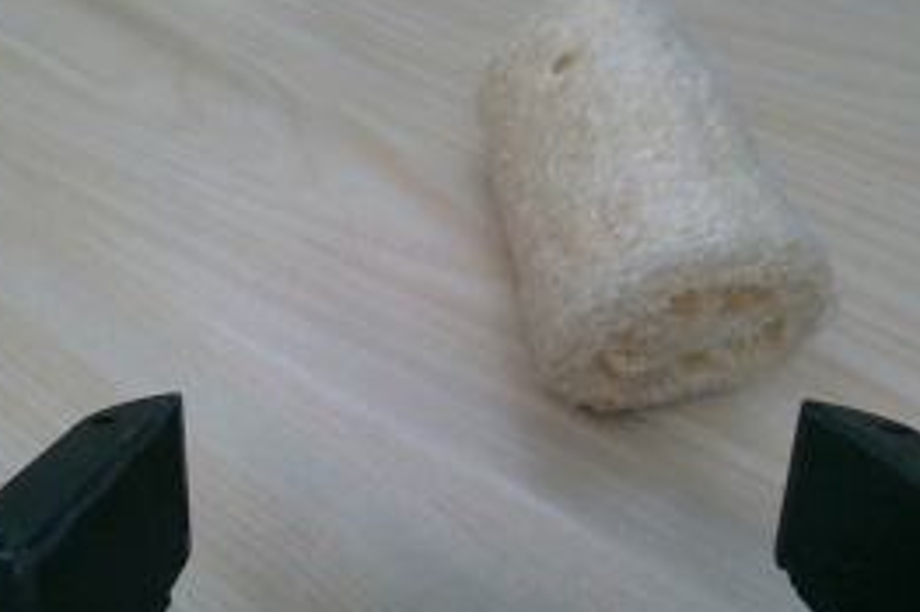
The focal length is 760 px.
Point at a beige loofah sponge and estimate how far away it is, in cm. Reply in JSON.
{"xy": [669, 260], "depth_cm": 11.4}
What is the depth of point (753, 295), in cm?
12.0
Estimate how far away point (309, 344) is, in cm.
16.3
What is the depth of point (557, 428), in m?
0.15
